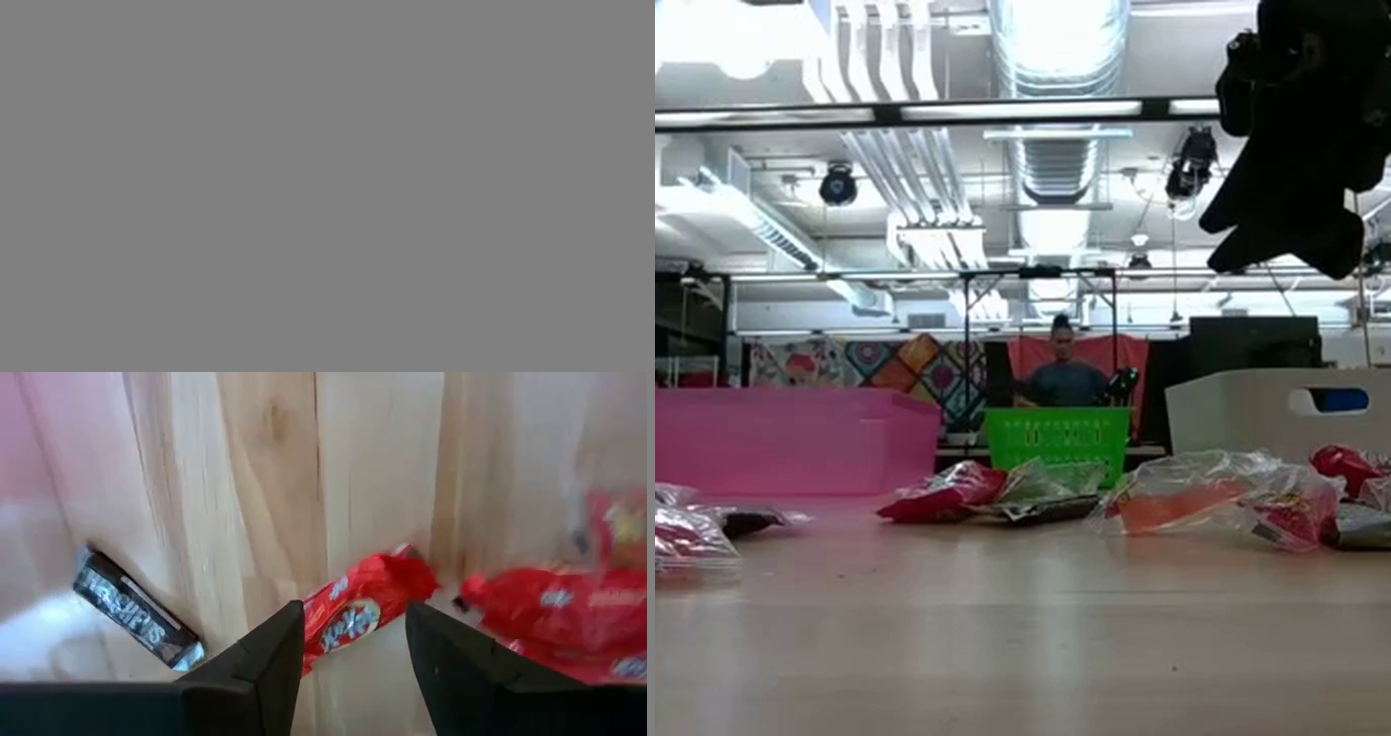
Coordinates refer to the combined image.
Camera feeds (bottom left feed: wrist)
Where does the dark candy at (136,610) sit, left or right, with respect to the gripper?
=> Pretty sure it's left.
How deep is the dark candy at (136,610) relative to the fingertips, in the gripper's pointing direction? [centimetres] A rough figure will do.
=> 6 cm from the fingertips.
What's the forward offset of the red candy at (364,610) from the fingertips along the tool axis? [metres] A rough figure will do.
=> 0.02 m from the fingertips.
